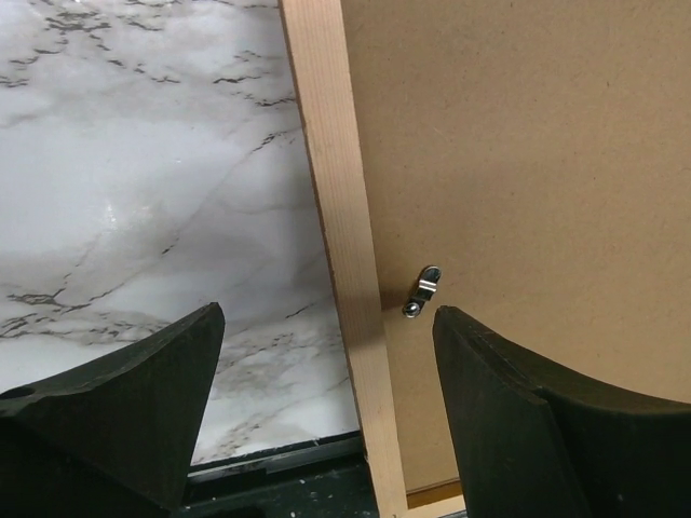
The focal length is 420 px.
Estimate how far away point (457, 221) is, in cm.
15.6
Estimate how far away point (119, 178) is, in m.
0.134
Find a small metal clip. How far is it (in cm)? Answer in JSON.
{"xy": [423, 290], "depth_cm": 16.3}
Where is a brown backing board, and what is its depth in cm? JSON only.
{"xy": [524, 124], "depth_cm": 14.6}
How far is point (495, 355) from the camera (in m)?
0.096
